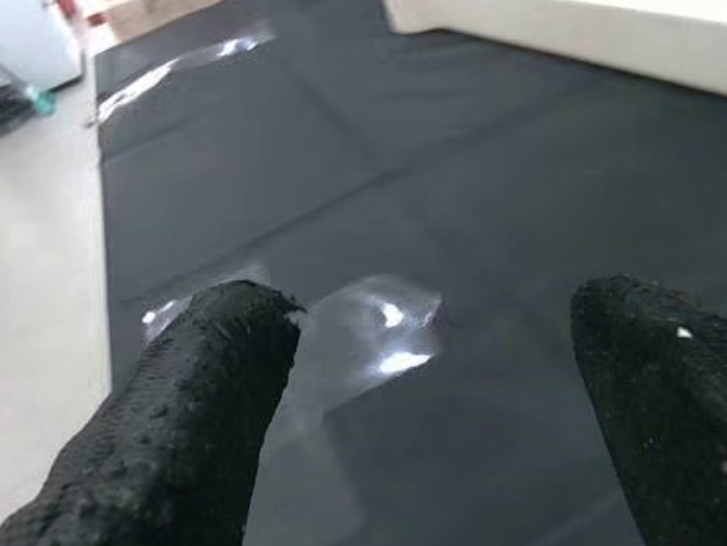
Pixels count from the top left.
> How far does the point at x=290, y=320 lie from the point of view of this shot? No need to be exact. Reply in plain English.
The point at x=290, y=320 sits about 10 centimetres away.
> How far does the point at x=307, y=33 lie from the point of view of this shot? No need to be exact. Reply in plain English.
The point at x=307, y=33 sits about 56 centimetres away.
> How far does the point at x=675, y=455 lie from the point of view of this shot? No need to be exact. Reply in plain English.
The point at x=675, y=455 sits about 7 centimetres away.
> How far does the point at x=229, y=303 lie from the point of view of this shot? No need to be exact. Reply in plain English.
The point at x=229, y=303 sits about 9 centimetres away.
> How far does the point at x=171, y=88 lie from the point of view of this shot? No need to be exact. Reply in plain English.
The point at x=171, y=88 sits about 57 centimetres away.
